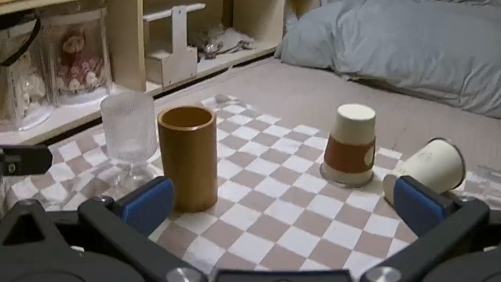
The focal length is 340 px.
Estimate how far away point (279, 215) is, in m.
0.413
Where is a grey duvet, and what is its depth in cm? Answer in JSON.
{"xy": [481, 54], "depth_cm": 100.2}
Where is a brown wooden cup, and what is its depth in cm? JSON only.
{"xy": [193, 180], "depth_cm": 38.8}
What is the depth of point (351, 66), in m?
1.139
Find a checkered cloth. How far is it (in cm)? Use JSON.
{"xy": [277, 215], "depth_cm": 41.3}
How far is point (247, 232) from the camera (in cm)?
37.9
